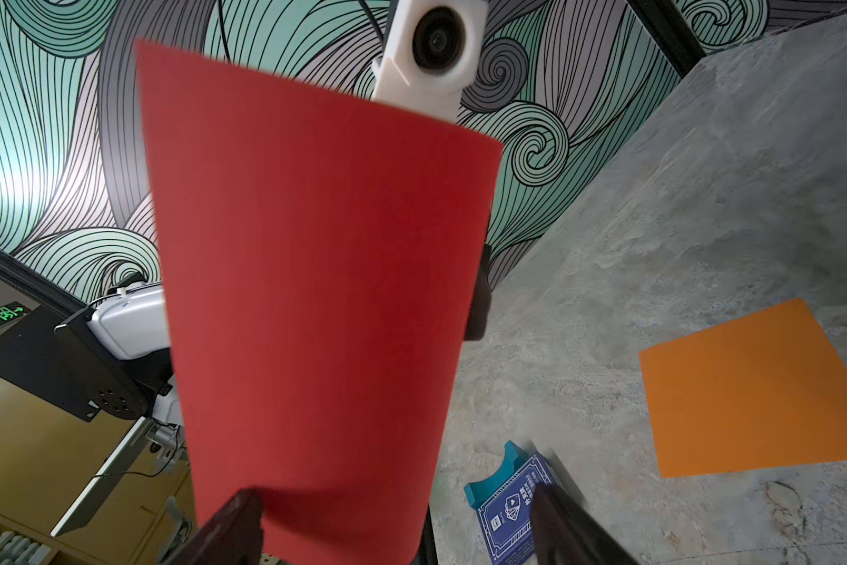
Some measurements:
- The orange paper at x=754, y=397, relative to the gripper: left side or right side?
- I'd say right.
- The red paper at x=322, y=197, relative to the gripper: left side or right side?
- I'd say left.
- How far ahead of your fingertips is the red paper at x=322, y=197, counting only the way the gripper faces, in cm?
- 0.6 centimetres or so.
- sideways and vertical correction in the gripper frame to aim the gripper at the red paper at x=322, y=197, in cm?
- The in-plane displacement from the gripper axis to the red paper at x=322, y=197 amounts to 1.3 centimetres to the left and 7.4 centimetres up.
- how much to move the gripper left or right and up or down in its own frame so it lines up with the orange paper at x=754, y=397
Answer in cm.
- Go 25.6 centimetres to the right and 8.0 centimetres down.
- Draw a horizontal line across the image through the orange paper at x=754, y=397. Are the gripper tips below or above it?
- In the image, the gripper tips are below the orange paper at x=754, y=397.
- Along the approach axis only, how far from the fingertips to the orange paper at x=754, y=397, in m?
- About 0.135 metres along the axis.
